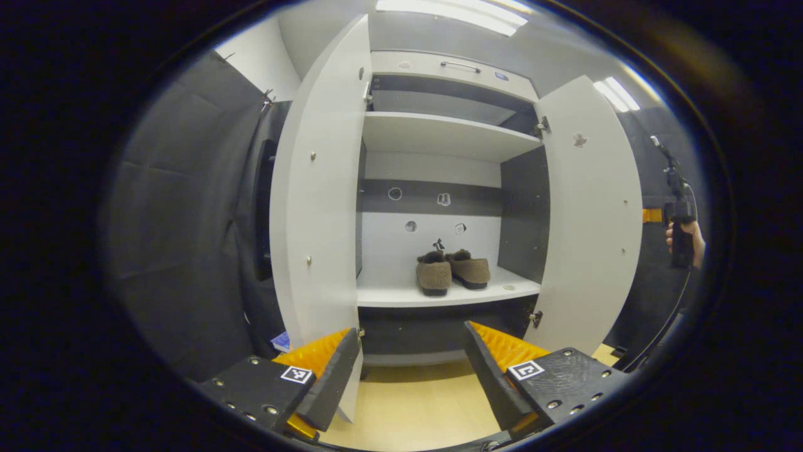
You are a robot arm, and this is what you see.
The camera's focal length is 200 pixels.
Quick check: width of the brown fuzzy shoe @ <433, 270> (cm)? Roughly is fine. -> ~8 cm
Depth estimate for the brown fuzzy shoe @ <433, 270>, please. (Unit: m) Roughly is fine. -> ~0.44 m
